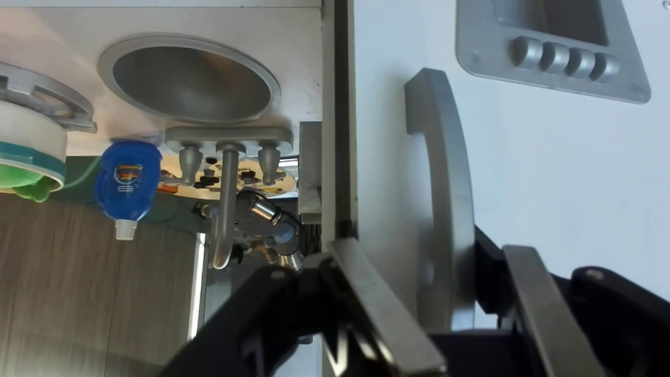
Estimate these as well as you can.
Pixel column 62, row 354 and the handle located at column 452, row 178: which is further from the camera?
pixel column 62, row 354
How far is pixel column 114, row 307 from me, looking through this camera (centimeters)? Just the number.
270.0
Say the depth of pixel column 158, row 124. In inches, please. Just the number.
17.9
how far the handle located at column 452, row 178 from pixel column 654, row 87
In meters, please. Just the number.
0.177
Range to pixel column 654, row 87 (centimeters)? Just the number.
22.9
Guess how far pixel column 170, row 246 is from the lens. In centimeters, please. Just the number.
313.8
